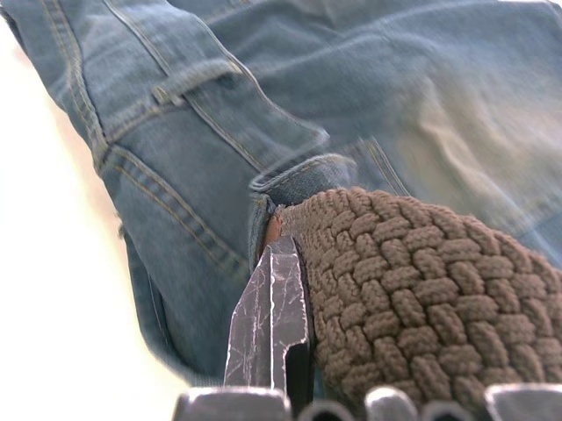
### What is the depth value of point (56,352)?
15.4 cm.

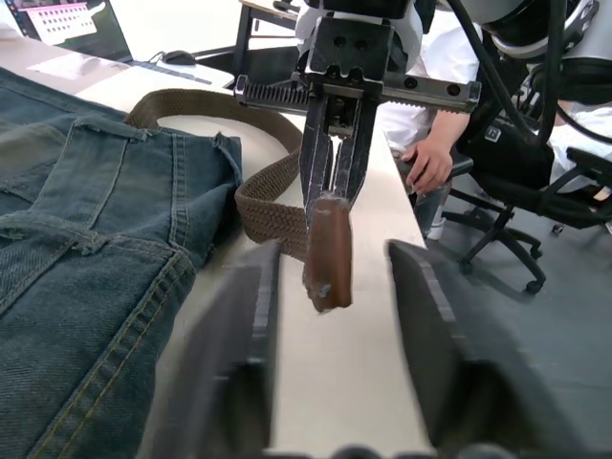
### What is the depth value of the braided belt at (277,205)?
23.9 cm.

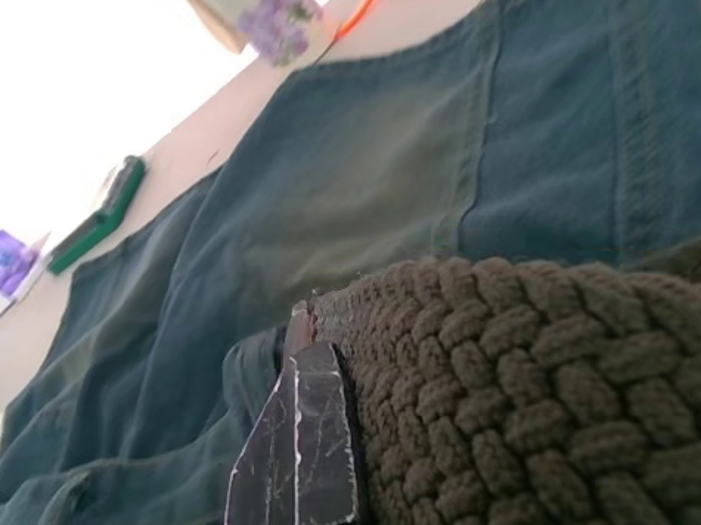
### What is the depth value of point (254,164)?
35.7 cm.

